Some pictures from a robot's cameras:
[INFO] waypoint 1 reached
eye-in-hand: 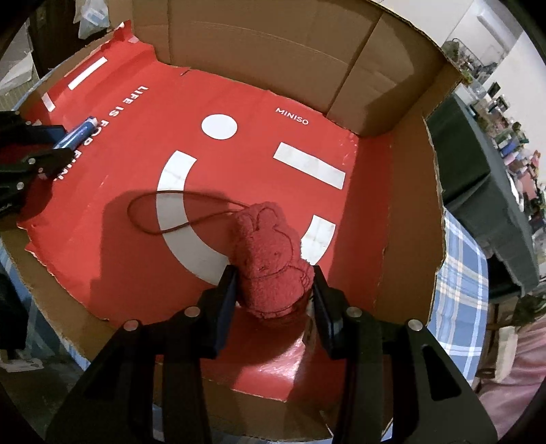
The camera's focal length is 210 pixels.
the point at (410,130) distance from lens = 142 mm
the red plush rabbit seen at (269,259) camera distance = 100 mm
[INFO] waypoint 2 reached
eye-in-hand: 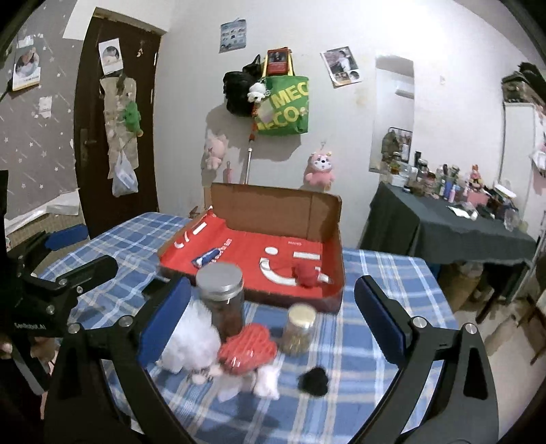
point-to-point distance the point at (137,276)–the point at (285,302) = 321 mm
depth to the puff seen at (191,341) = 193 mm
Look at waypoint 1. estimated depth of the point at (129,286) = 106 mm
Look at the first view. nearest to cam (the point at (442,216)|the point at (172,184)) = the point at (442,216)
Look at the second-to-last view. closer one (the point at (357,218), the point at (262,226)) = the point at (262,226)
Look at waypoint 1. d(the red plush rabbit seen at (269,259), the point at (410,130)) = 160 mm
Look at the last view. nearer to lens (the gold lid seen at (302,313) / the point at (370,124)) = the gold lid seen at (302,313)
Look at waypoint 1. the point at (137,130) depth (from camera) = 150 mm
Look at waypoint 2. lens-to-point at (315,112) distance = 1238 mm
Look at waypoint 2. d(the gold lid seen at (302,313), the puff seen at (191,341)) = 140 mm
